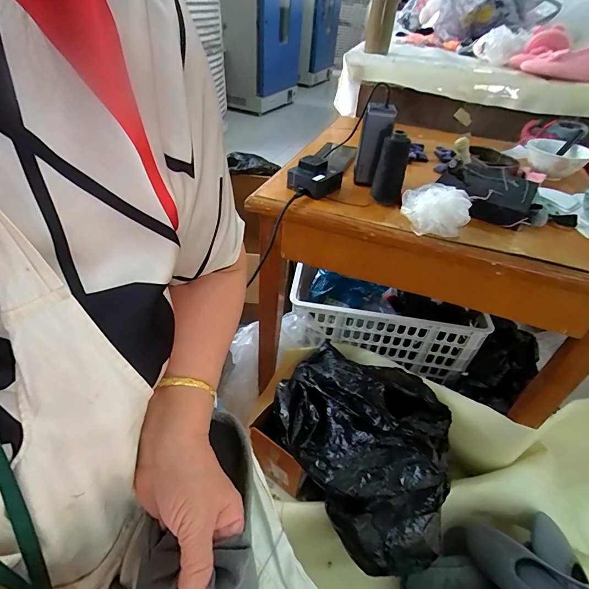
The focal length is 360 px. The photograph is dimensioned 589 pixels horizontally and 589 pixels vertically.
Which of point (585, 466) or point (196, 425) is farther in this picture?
point (585, 466)

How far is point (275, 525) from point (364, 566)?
1.169 ft

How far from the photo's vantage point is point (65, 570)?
26.2 centimetres

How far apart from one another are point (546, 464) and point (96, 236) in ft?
3.275

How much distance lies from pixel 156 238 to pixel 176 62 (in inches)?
3.75

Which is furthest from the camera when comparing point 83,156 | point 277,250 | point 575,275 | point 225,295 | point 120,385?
point 277,250

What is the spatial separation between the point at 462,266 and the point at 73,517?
0.543 metres

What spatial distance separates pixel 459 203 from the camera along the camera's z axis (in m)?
0.533

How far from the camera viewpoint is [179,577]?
0.822ft

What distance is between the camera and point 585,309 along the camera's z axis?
0.518 meters

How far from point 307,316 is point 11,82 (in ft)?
2.535

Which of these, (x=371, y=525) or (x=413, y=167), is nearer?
(x=371, y=525)

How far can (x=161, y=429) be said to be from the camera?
28.6cm

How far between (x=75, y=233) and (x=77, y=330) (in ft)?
0.166

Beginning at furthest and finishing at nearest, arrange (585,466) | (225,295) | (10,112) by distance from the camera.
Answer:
(585,466) > (225,295) > (10,112)

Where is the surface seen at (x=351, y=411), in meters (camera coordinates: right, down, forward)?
(0.113, 0.232, 0.705)

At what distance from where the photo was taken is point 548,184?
28.69 inches

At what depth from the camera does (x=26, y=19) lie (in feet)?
0.487

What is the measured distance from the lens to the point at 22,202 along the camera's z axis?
0.159m

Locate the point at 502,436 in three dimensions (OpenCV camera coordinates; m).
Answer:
(0.433, 0.295, 0.739)

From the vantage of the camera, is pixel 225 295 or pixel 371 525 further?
pixel 371 525

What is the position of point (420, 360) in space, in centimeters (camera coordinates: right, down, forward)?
(33.9, 17.8, 95.3)

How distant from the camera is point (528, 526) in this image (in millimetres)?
733
